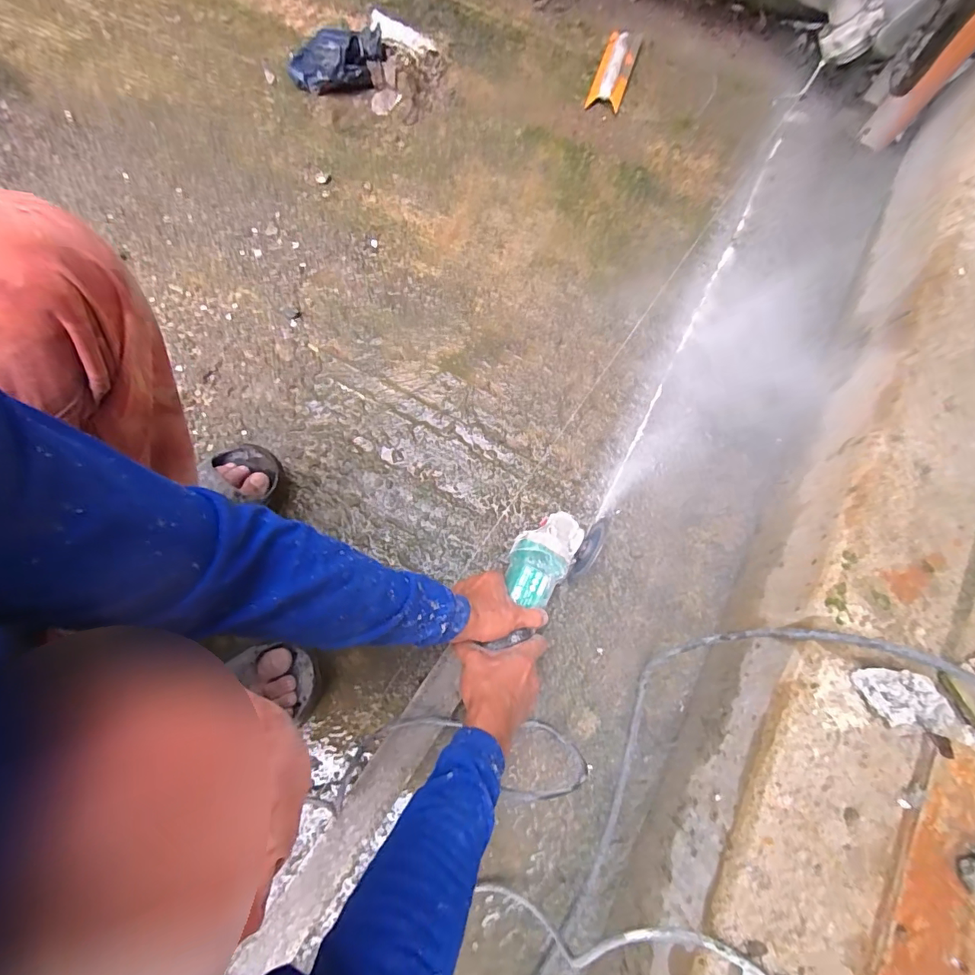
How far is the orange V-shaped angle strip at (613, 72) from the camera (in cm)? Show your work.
Opposite edges: (617, 31), (588, 109)
Actual span ≈ 15.0 cm
Apparent span = √((617 − 588)² + (109 − 31)²) = 83 px
Focal length ≈ 470 px
Depth = focal length × actual span ÷ apparent span = 470 × 15.0 ÷ 83 = 84.9 cm
